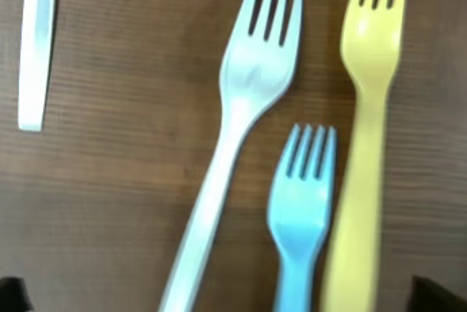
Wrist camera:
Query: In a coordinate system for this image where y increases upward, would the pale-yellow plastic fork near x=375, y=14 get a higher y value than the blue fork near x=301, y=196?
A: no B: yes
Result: B
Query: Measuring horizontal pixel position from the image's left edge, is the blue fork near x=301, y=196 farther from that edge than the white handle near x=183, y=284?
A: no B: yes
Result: B
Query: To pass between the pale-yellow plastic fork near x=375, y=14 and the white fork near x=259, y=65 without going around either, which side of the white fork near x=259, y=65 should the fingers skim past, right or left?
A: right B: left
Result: A
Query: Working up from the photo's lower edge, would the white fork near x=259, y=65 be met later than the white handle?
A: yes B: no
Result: A
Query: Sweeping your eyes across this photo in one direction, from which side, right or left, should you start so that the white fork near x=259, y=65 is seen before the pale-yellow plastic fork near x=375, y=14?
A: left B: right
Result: A
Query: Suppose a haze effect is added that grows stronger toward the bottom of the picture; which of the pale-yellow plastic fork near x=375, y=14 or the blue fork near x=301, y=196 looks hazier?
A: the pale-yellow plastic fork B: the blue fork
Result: B
